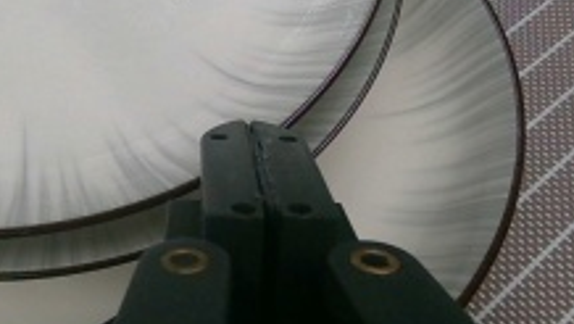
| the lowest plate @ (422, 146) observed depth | 6 inches |
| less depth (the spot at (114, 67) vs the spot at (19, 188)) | the spot at (19, 188) |
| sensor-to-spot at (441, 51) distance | 7 inches |
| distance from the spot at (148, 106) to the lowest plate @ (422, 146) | 3 inches |
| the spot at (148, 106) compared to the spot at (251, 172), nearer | the spot at (251, 172) |
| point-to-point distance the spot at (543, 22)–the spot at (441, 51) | 2 inches |
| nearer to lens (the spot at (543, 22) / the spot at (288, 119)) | the spot at (288, 119) |
